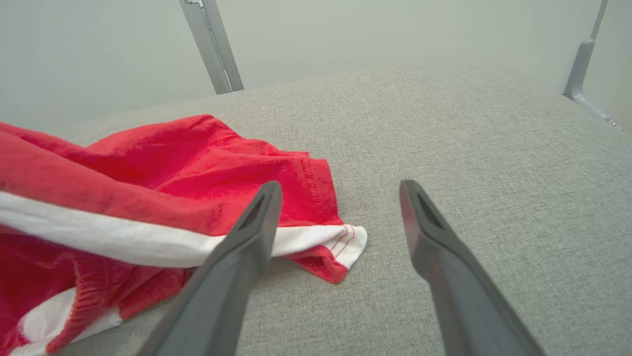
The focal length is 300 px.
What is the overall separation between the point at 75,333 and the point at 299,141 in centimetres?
22.2

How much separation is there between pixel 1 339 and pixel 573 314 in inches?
13.05

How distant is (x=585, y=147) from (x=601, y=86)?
92.3cm

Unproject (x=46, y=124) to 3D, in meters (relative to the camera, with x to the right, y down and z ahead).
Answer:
(-0.731, -0.144, 0.806)

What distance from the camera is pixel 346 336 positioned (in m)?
0.171

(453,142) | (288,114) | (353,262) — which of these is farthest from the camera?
(288,114)

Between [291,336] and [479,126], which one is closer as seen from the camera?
[291,336]

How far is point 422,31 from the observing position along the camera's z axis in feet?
2.403

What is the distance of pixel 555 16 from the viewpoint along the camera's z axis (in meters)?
0.720

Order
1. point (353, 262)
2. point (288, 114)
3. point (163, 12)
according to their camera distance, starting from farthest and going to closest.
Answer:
point (163, 12)
point (288, 114)
point (353, 262)

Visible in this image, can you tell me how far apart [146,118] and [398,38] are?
2.018 feet

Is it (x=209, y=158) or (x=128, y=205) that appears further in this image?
(x=209, y=158)

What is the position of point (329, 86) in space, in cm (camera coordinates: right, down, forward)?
(2.0, -13.2, 42.5)

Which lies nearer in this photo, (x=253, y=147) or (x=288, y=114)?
(x=253, y=147)

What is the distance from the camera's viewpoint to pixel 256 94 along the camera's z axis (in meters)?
0.441

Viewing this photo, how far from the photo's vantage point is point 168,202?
18.1 cm

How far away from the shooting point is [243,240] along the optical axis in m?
0.083

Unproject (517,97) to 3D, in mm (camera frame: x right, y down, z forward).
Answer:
(235, -94, 331)

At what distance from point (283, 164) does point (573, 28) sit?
0.977 m

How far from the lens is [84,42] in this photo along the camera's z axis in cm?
69.1

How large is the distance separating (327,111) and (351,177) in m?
0.126

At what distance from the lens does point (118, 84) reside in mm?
758

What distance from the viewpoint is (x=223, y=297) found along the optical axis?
0.068m
